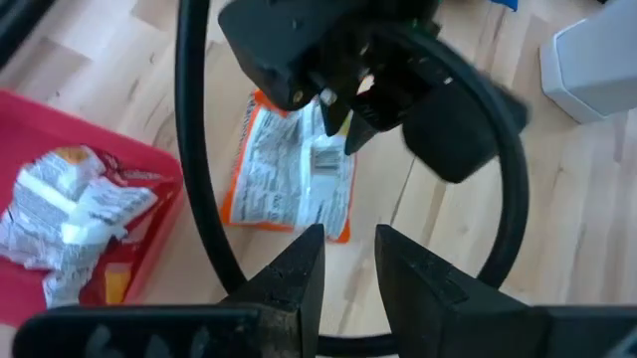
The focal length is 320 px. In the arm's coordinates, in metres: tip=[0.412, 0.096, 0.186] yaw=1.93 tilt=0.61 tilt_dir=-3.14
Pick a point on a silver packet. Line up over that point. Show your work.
Silver packet: pixel (69, 208)
Where the gripper would land: (283, 248)
Gap right in the picture ≈ -0.146 m
Gap up in the picture ≈ 0.024 m
Picture right, in the arm's axes = (cos(yaw), sin(yaw)) = (cos(1.93), sin(1.93)) = (-0.352, 0.936)
Picture up, in the arm's axes = (-sin(yaw), cos(yaw)) = (-0.936, -0.352)
Move = gap right × picture right + gap up × picture up = -0.146 × (-0.352, 0.936) + 0.024 × (-0.936, -0.352) = (0.029, -0.145) m
Goal = tip + move = (0.412, 0.096) + (0.029, -0.145) = (0.441, -0.049) m
Length of the move = √(0.029² + (-0.145)²) = 0.148 m
Already lined up (within 0.02 m)? 0.148 ≥ 0.02, so no
